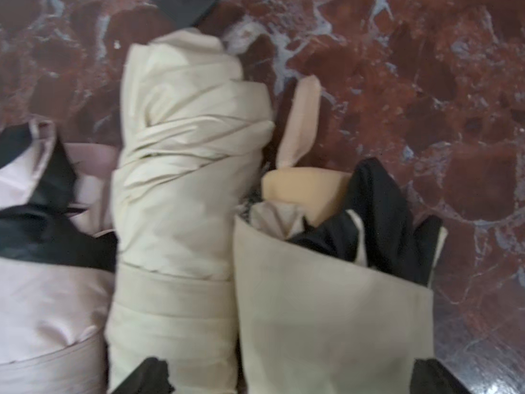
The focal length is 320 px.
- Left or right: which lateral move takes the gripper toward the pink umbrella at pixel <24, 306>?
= left
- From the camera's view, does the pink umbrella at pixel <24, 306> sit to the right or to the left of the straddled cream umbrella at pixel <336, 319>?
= left
